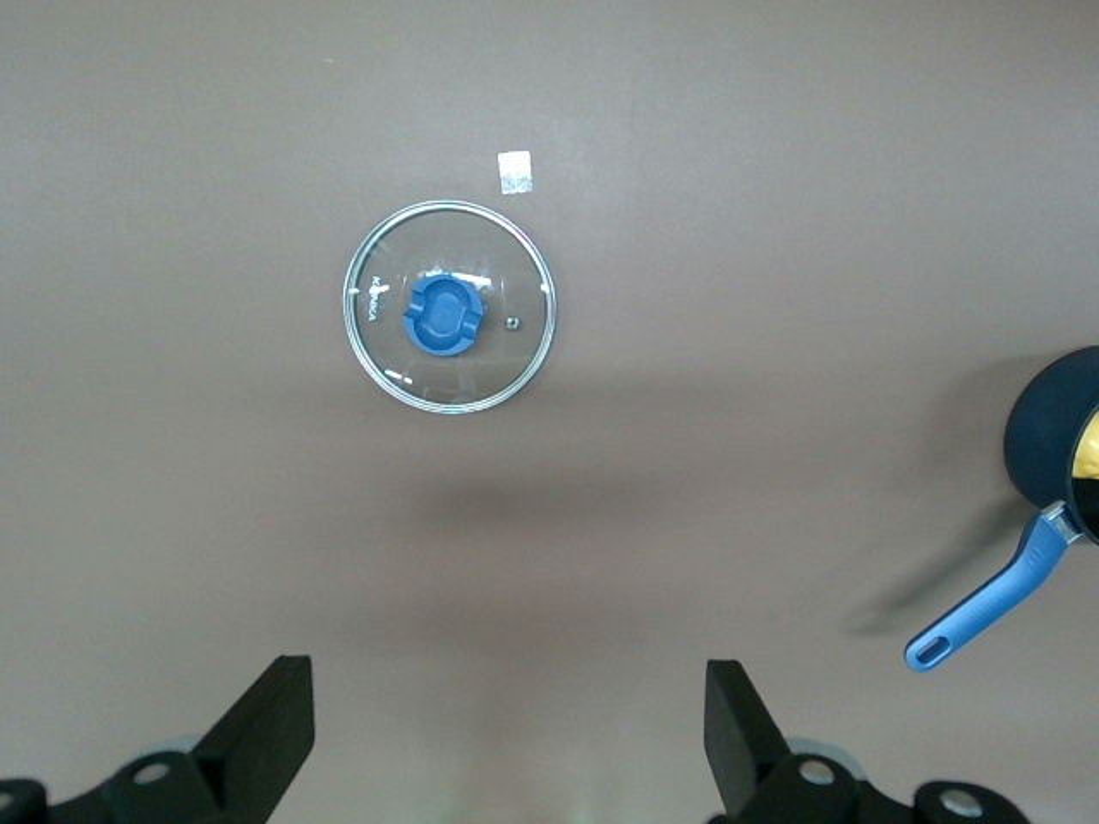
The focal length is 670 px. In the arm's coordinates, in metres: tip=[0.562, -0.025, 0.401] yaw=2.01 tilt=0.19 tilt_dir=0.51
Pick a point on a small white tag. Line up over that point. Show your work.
Small white tag: at (514, 169)
Where the gripper would land: (534, 363)
Gap right in the image ≈ -0.012 m
Gap up in the image ≈ 0.154 m
Image right, in the arm's axes = (cos(yaw), sin(yaw)) = (cos(2.01), sin(2.01)) = (-0.425, 0.905)
Image up, in the arm's axes = (-sin(yaw), cos(yaw)) = (-0.905, -0.425)
Move = gap right × image right + gap up × image up = -0.012 × (-0.425, 0.905) + 0.154 × (-0.905, -0.425) = (-0.134, -0.076) m
Goal = tip + move = (0.562, -0.025) + (-0.134, -0.076) = (0.428, -0.101) m
Distance to move = √((-0.134)² + (-0.076)²) = 0.154 m
Lined up before moving (within 0.02 m)? 0.154 ≥ 0.02, so no
